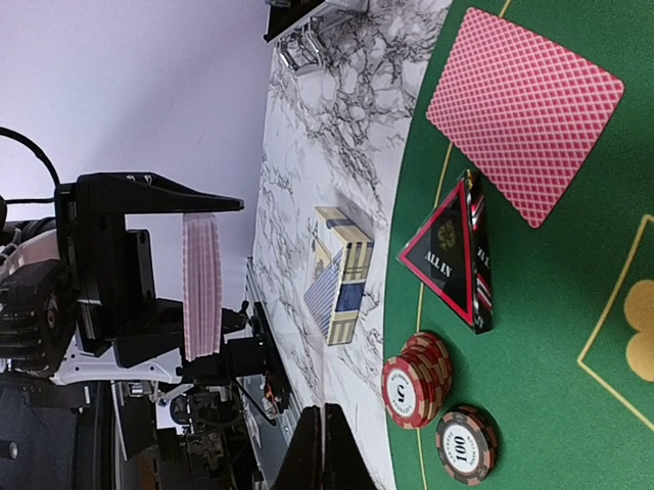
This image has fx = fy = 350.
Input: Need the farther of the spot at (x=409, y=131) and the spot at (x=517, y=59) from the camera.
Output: spot at (x=409, y=131)
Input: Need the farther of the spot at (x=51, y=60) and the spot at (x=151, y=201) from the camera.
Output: spot at (x=51, y=60)
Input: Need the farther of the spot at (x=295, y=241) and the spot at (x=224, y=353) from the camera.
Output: spot at (x=224, y=353)
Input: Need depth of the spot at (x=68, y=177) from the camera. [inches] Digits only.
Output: 19.4
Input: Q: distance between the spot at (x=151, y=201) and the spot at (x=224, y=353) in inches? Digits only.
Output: 15.7
